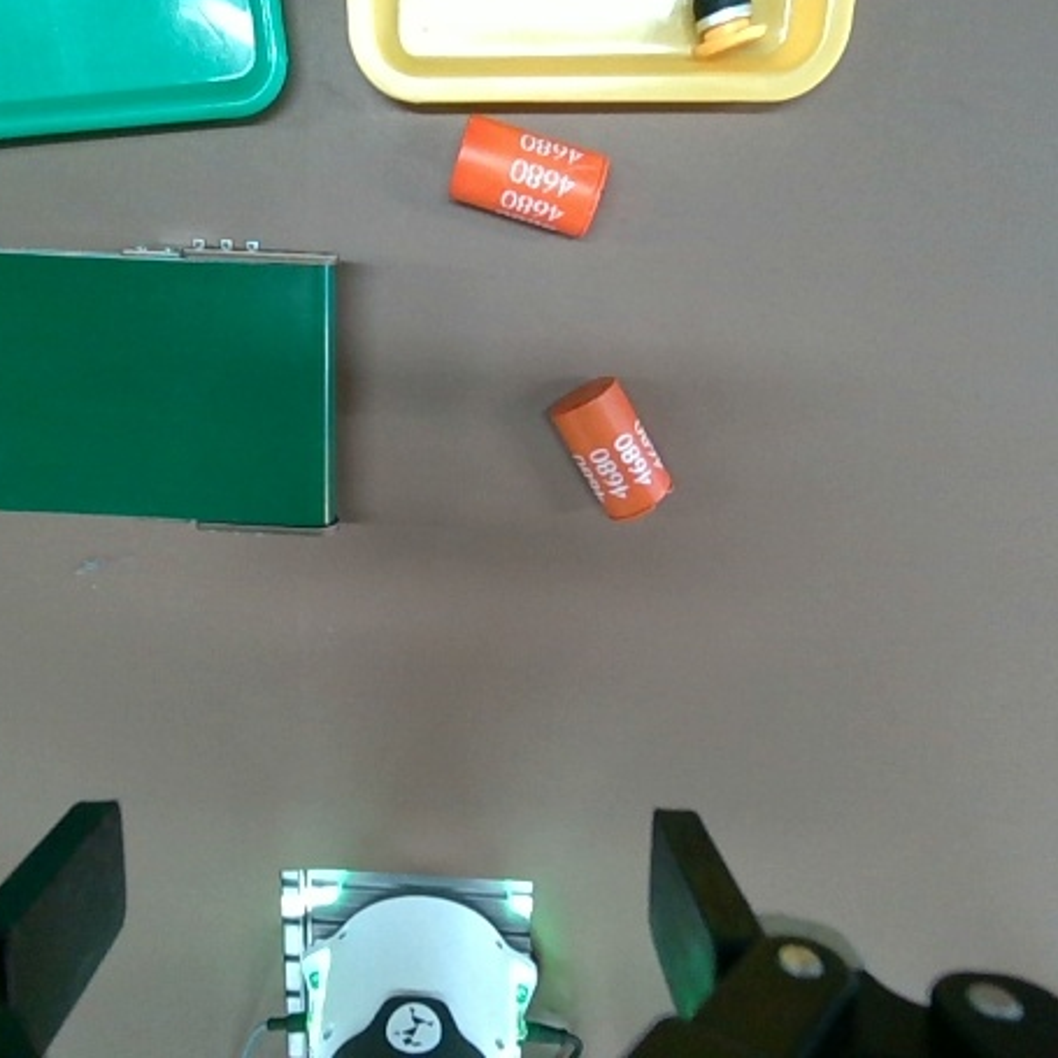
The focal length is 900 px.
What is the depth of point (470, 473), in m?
0.590
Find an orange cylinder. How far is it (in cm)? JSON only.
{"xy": [596, 419], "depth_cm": 53.2}
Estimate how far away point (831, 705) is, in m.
0.642
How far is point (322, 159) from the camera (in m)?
0.526
